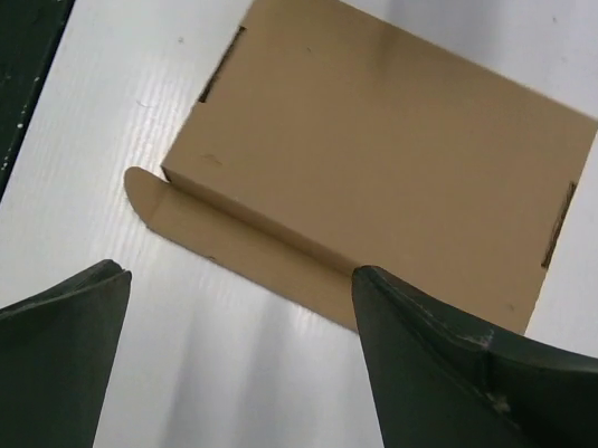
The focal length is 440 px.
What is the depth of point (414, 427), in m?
0.100
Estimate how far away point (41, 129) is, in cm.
25.5
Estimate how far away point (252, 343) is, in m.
0.236
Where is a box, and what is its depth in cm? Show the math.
Position in the image: (341, 145)
Endpoints: (200, 97), (549, 259)
Size in pixels = √((549 − 200)² + (259 − 97)²) = 385 px
Real size ≈ 19.5 cm
Depth = focal length × real size ÷ size in pixels = 440 × 19.5 ÷ 385 = 22.3 cm
